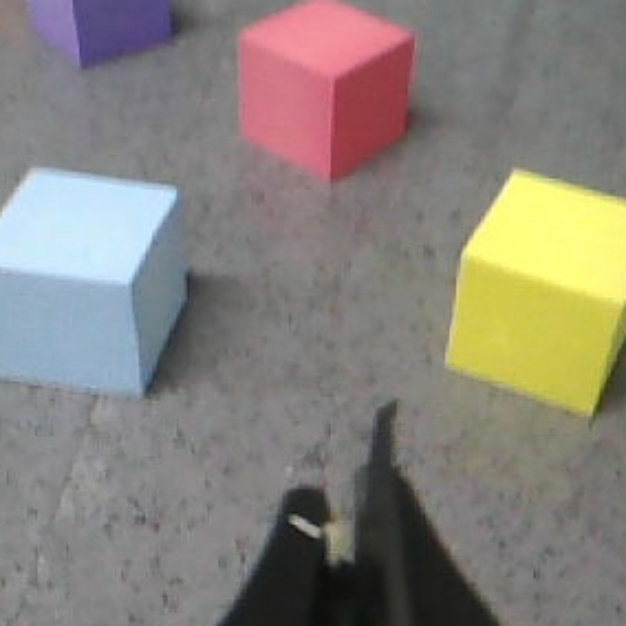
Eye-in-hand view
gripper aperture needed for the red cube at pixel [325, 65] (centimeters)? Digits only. 9.0
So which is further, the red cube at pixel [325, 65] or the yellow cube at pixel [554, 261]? red cube
